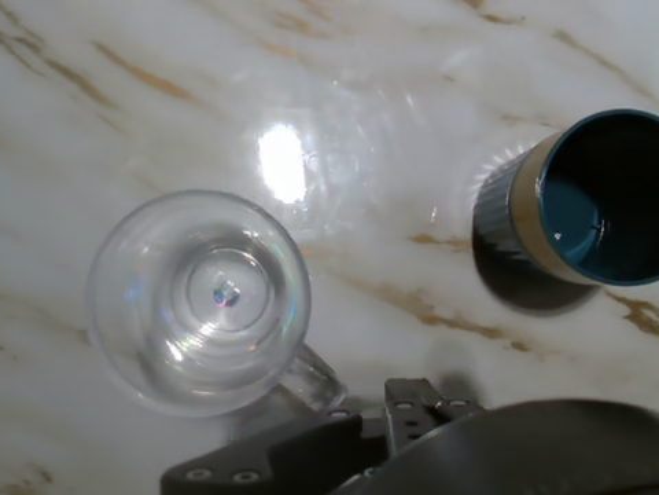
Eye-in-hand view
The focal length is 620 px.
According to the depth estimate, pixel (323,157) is 38.7 centimetres from the camera.
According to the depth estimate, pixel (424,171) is 39.2 centimetres from the camera.
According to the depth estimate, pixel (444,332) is 38.9 centimetres from the camera.
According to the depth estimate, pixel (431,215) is 39.1 centimetres from the camera.
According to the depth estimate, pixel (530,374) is 39.3 centimetres from the camera.
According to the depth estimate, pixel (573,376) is 39.5 centimetres from the camera.
